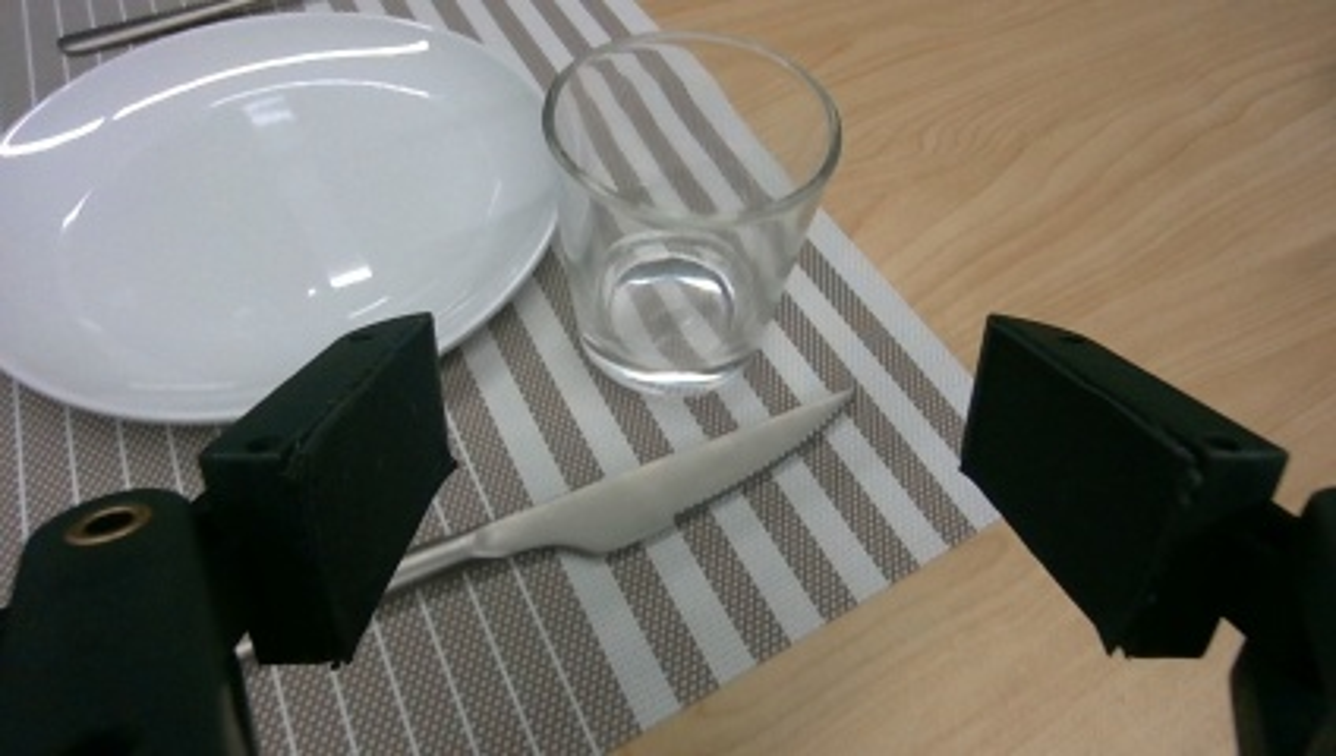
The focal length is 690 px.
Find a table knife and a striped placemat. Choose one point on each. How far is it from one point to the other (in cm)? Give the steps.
Table knife: pixel (631, 508), depth ≈ 19.7 cm
Striped placemat: pixel (820, 521), depth ≈ 20.4 cm
Gap across the image ≈ 5.6 cm
Depth gap = 20.4 - 19.7 = 0.7 cm
Total distance = sqrt(gap across the image^2 + depth gap^2) = sqrt(5.6^2 + 0.7^2) = 5.6 cm
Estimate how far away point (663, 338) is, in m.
0.193
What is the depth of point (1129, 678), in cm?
18.6
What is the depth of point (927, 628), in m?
0.190
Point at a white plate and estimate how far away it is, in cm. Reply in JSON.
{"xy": [237, 206], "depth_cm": 25.3}
